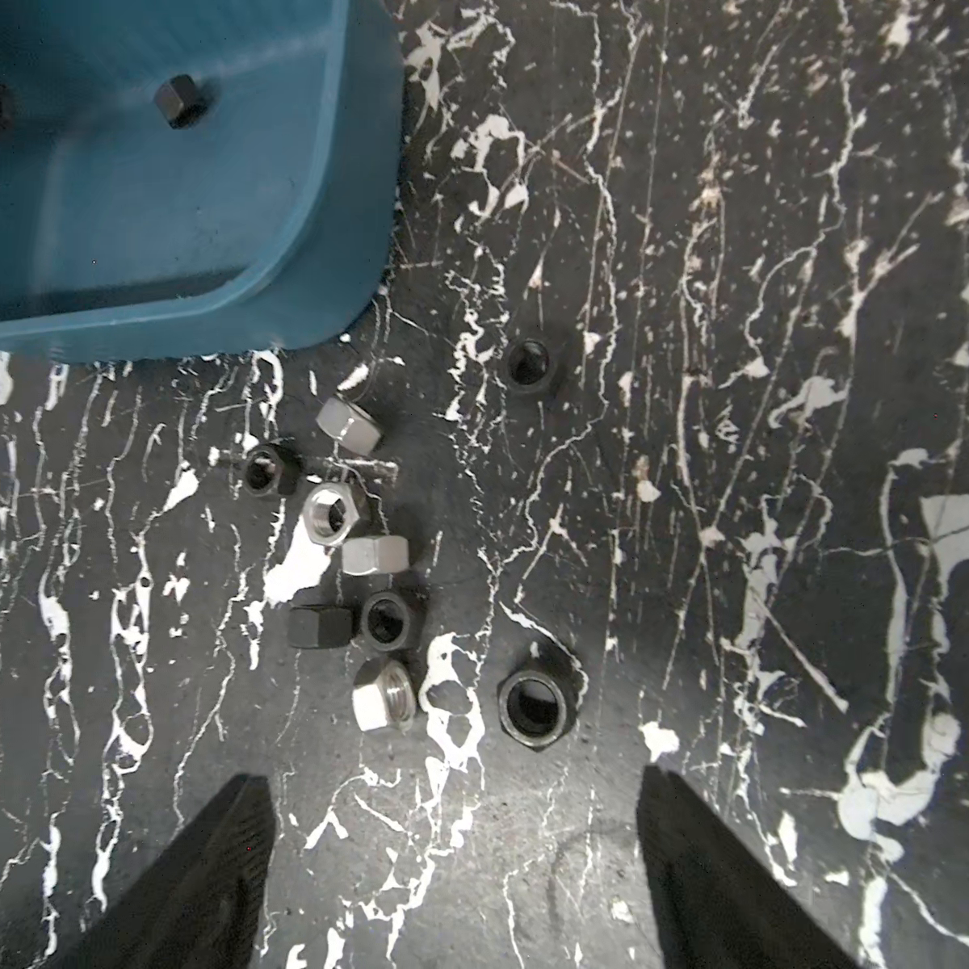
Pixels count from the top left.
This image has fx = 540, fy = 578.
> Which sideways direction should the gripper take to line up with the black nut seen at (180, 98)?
left
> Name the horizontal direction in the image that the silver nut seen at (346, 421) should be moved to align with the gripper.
right
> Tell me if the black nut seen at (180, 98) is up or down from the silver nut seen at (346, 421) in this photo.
up
